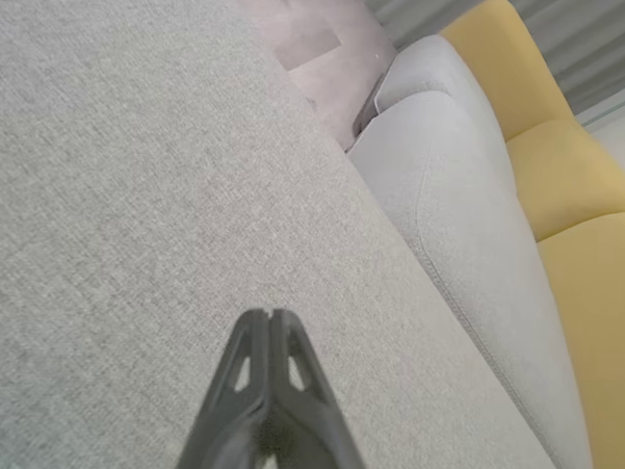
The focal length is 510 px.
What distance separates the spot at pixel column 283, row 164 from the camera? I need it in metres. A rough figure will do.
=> 0.28 m.
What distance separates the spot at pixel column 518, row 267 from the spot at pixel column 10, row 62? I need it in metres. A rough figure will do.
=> 0.87 m.
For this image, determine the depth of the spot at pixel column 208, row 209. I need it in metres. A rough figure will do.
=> 0.20 m.
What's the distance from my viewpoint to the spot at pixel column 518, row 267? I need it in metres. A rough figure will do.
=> 0.90 m.
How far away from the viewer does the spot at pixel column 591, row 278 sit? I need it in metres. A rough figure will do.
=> 1.35 m.
